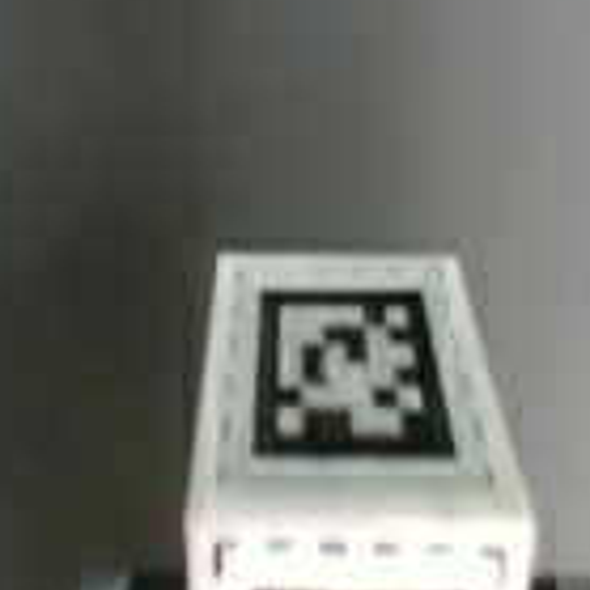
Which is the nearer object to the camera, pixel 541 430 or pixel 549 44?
pixel 549 44

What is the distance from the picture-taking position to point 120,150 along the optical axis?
0.140m

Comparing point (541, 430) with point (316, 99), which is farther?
point (541, 430)

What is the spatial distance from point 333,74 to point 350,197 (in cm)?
1.6

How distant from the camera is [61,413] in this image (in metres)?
0.155

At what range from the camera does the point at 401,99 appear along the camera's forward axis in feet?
0.457

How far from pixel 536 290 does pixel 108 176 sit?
95 mm

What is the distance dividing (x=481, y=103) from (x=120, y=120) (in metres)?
0.075

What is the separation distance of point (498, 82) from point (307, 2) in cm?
4.1

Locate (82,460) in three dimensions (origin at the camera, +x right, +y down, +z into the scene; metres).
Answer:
(-0.050, 0.022, 0.158)

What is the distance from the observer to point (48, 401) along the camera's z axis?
0.506 ft

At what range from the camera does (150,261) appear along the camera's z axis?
0.147 m

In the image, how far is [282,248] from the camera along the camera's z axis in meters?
0.147

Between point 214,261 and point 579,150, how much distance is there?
0.080m

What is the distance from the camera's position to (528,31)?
13.6cm

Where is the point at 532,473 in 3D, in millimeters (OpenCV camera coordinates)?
(57, 24, 163)

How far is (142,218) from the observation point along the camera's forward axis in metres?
0.144

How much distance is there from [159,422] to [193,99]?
0.045 meters

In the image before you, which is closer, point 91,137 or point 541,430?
point 91,137

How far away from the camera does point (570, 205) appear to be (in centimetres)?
14.6

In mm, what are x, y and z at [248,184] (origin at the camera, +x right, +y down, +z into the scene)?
(-10, -13, 143)
